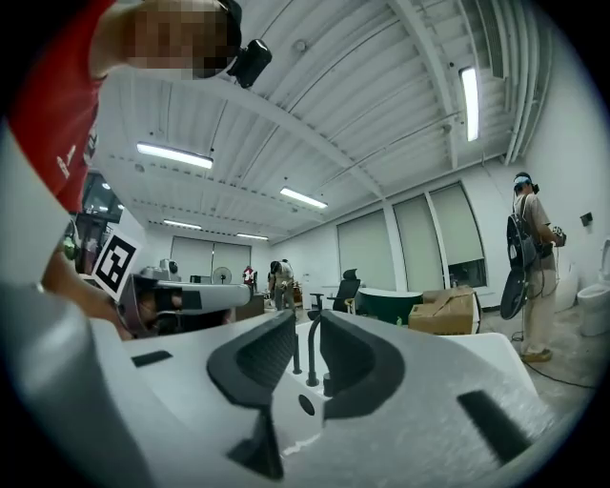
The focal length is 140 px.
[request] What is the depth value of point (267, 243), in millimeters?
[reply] I'd say 6234 mm.
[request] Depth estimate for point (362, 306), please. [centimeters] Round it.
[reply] Estimated at 290 cm.
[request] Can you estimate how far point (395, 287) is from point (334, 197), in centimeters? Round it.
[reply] My estimate is 267 cm.
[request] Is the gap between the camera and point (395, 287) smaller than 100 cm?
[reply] nope
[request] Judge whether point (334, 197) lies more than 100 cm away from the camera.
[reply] yep
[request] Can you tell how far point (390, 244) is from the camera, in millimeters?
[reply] Roughly 3119 mm.
